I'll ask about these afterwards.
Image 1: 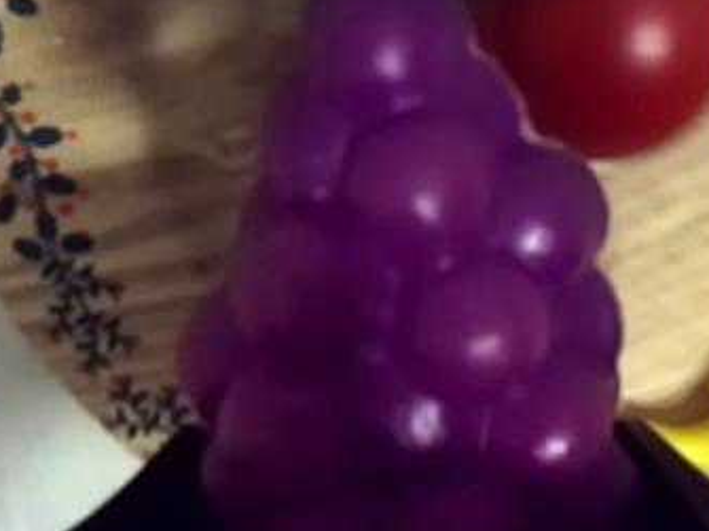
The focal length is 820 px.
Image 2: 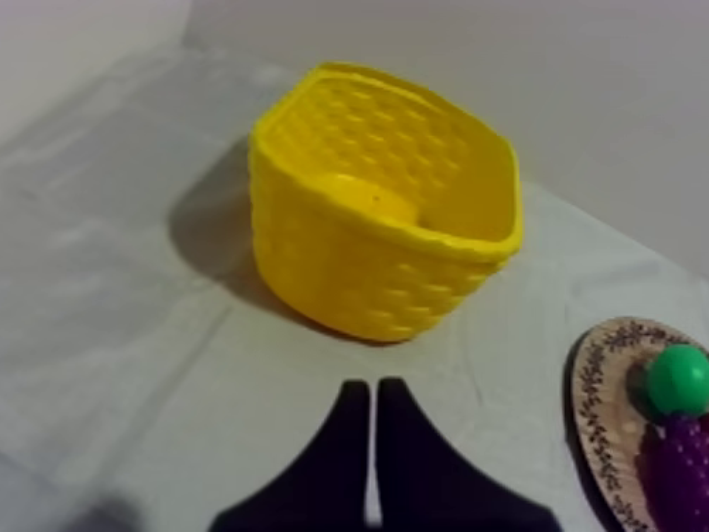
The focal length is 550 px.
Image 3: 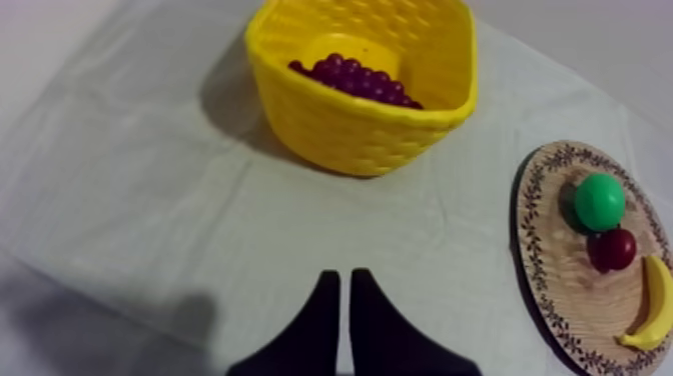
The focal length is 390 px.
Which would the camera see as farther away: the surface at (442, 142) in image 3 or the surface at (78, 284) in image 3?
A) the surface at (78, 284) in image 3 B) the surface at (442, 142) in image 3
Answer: B
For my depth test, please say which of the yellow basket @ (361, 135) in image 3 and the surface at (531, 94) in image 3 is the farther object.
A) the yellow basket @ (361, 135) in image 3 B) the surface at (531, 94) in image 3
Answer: B
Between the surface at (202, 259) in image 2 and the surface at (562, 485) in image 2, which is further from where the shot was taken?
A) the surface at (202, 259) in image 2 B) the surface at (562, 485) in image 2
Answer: A
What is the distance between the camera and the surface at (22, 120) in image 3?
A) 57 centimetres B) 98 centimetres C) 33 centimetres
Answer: C
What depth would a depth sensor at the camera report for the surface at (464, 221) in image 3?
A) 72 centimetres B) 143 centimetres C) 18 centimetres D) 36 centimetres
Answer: D
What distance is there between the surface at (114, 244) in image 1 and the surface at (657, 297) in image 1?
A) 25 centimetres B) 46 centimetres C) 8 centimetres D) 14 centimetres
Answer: D
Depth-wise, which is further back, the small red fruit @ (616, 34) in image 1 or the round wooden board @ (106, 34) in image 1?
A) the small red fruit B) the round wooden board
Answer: B
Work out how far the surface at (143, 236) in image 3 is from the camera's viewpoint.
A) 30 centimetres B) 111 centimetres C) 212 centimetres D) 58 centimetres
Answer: A
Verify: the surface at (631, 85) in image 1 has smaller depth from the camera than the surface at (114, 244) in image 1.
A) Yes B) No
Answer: A
